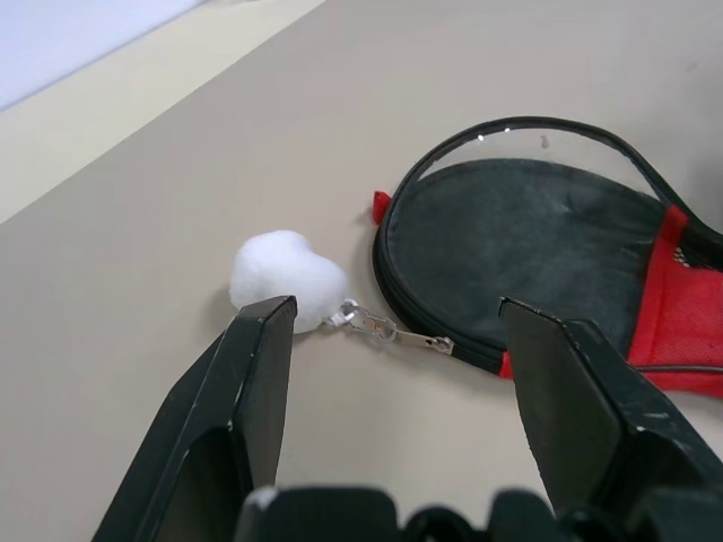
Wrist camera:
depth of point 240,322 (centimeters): 7.6
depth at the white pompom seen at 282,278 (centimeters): 19.6
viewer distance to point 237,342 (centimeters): 7.1
